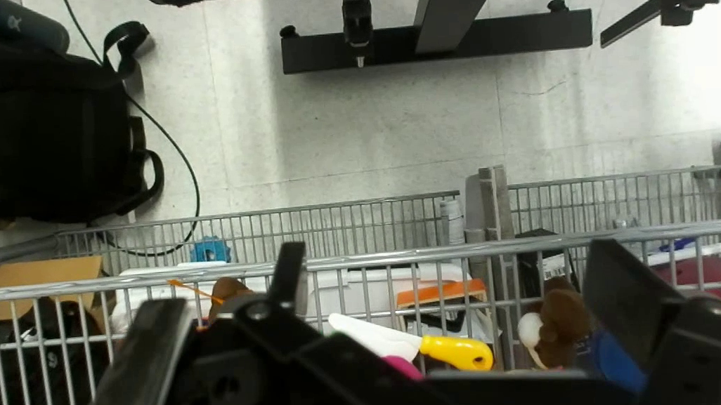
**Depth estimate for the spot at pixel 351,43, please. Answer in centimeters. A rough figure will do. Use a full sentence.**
Relative to the camera, the spot at pixel 351,43 sits at a depth of 40 cm.

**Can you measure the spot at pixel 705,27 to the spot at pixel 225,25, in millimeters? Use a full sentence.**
The distance separating the spot at pixel 705,27 and the spot at pixel 225,25 is roughly 1007 mm.

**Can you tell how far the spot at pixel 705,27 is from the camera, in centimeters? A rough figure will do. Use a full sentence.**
From where the picture was taken, the spot at pixel 705,27 is about 108 cm away.

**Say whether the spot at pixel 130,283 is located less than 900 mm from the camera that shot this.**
yes

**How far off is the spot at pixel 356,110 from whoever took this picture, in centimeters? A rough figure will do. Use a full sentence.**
Measured from the camera, the spot at pixel 356,110 is 112 cm away.

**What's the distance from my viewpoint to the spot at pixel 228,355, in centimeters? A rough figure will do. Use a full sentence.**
The depth of the spot at pixel 228,355 is 11 cm.

